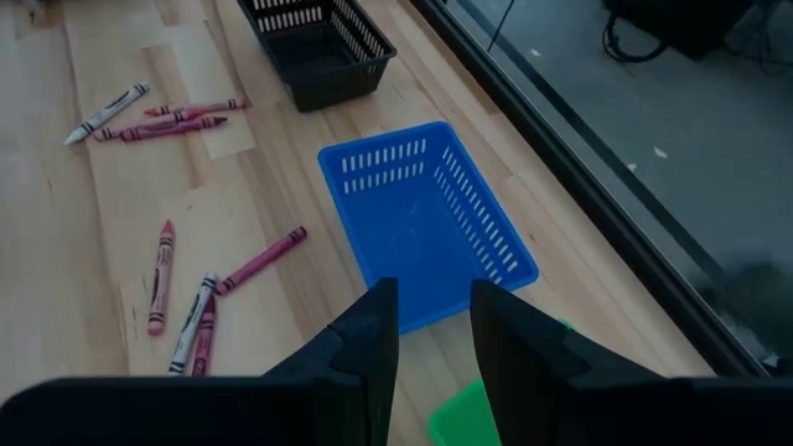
Prompt: Question for the scene: gripper goes 5 cm ahead in its facing direction — is the green basket near (465,415) still beyond it?
(A) Yes
(B) No
Response: A

Prompt: How far do the fingertips need to slide left or right to match up with the green basket near (465,415)?
(A) left 3 cm
(B) right 3 cm
Response: B

Prompt: How far ahead of the fingertips, in the direction they point, is the blue basket near (428,223)?
(A) 42 cm
(B) 13 cm
(C) 23 cm
Response: C

